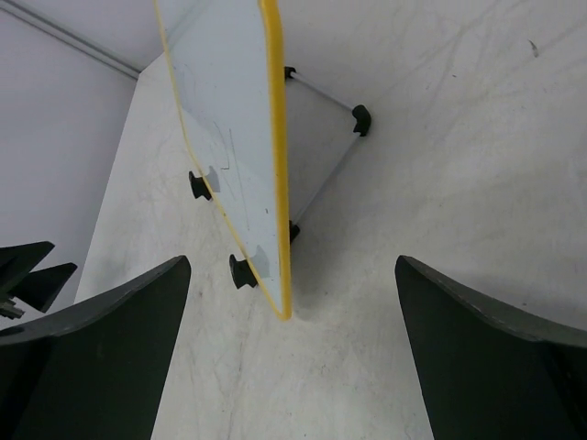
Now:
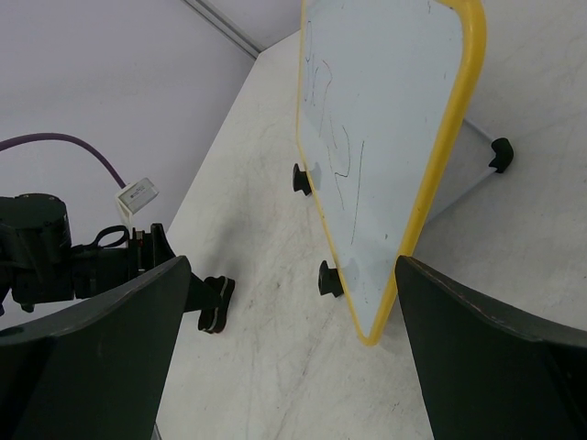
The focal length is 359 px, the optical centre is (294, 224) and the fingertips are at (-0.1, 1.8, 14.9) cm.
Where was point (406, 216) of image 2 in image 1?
[273, 185]
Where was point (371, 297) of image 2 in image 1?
[274, 273]
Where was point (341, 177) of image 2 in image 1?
[225, 170]
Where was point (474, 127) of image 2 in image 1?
[336, 101]
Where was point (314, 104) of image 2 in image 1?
[190, 110]
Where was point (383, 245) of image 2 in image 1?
[268, 219]
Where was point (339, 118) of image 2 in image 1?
[210, 116]
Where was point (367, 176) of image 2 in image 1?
[240, 161]
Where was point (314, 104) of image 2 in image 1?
[189, 109]
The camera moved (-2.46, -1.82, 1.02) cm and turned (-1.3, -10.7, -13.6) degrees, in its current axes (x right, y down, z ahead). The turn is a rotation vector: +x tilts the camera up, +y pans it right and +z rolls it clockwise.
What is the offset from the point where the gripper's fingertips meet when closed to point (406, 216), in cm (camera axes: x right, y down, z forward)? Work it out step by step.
Same point in image 1: (273, 185)
Lens distortion: small
Corrected for the turn = (273, 185) rotated by (1.3, 10.7, 13.6) degrees = (351, 181)
Disparity in x = 351 − 406 = -55 px
Pixels from centre = 351 − 294 = 57 px
Depth = (focal length × move right − pixels from centre × move ahead) ÷ disparity = (359 × (-2.46) − 57 × 1.02) ÷ (-55) = (-883.14 − 58.14) ÷ (-55) = -941.28 ÷ (-55) = 17.1 cm
Right of the camera = (x − centre x) × depth ÷ focal length = (406 − 294) × 17.1 ÷ 359 = 5.3 cm
Down from the camera = (y − centre y) × depth ÷ focal length = (216 − 224) × 17.1 ÷ 359 = -0.4 cm
Offset = (right, down, depth) − fingertips = (5.3, -0.4, 17.1) − (-0.1, 1.8, 14.9) = (5.4, -2.2, 2.2) cm
Would the fingertips close on that exact spot? no
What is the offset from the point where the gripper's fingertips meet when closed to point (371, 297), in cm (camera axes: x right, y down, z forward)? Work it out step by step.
Same point in image 1: (274, 273)
Lens distortion: small
Corrected for the turn = (274, 273) rotated by (1.3, 10.7, 13.6) degrees = (331, 267)
Disparity in x = 331 − 371 = -40 px
Pixels from centre = 331 − 294 = 37 px
Depth = (focal length × move right − pixels from centre × move ahead) ÷ disparity = (359 × (-2.46) − 37 × 1.02) ÷ (-40) = (-883.14 − 37.74) ÷ (-40) = -920.88 ÷ (-40) = 23.0 cm
Right of the camera = (x − centre x) × depth ÷ focal length = (371 − 294) × 23.0 ÷ 359 = 4.9 cm
Down from the camera = (y − centre y) × depth ÷ focal length = (297 − 224) × 23.0 ÷ 359 = 4.7 cm
Offset = (right, down, depth) − fingertips = (4.9, 4.7, 23.0) − (-0.1, 1.8, 14.9) = (5.0, 2.9, 8.1) cm
Would the fingertips close on that exact spot? no
